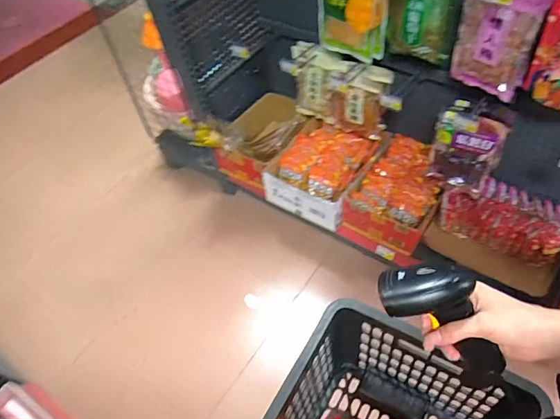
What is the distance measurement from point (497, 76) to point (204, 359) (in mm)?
1164

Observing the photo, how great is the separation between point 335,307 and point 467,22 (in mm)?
741

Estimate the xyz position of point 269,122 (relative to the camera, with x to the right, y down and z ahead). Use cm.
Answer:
(-3.8, -35.9, 179.9)

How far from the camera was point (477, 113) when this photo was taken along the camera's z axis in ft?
3.59

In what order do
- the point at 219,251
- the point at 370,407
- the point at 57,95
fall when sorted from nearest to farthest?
the point at 370,407 → the point at 219,251 → the point at 57,95

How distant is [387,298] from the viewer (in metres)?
0.41

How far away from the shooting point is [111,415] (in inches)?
51.36

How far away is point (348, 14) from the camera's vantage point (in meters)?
1.10

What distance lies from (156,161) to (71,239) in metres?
0.48

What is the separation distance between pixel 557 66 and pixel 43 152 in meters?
1.88

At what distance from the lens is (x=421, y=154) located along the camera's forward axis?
1389 mm

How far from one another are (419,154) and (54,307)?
1.48m

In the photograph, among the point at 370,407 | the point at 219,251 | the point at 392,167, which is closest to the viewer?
the point at 370,407

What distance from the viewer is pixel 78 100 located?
1837 mm

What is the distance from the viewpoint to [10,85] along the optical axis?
70.63 inches

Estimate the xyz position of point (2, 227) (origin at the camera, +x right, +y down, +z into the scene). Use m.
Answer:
(-1.140, 0.080, 1.836)

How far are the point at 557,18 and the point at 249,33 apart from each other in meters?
0.98

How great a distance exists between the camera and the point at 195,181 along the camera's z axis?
185.7 centimetres

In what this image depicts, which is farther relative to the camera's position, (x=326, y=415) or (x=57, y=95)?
(x=57, y=95)

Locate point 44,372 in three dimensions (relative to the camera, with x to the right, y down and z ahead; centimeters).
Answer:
(-82.8, 58.3, 153.5)

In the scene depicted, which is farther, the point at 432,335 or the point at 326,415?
the point at 326,415

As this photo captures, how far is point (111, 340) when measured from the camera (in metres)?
1.50

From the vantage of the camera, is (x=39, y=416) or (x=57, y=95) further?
(x=57, y=95)
